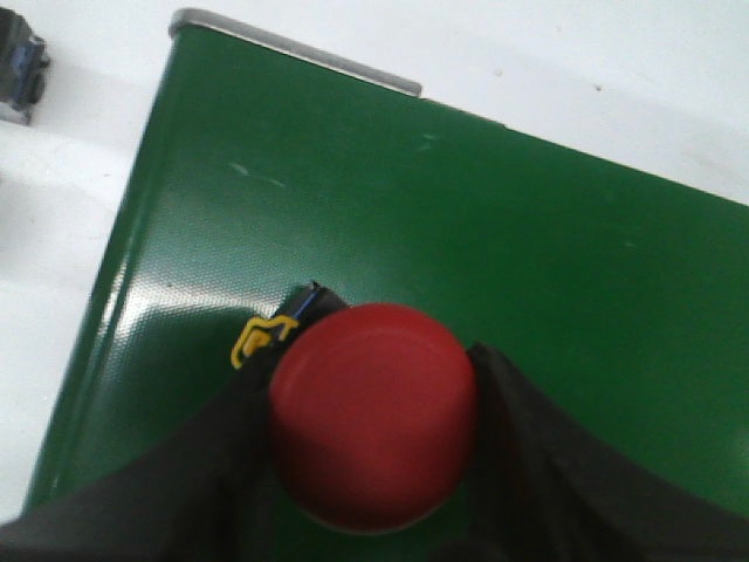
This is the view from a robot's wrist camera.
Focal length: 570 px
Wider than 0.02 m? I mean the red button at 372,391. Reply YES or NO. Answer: YES
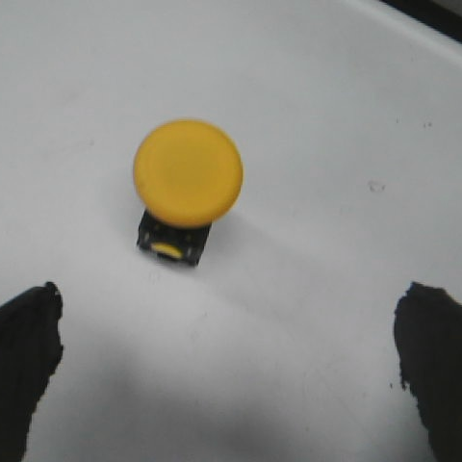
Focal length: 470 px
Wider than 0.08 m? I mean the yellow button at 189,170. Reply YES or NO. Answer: NO
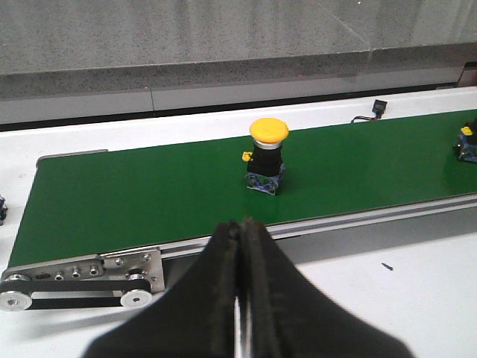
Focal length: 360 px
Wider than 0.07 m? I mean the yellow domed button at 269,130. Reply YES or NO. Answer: NO
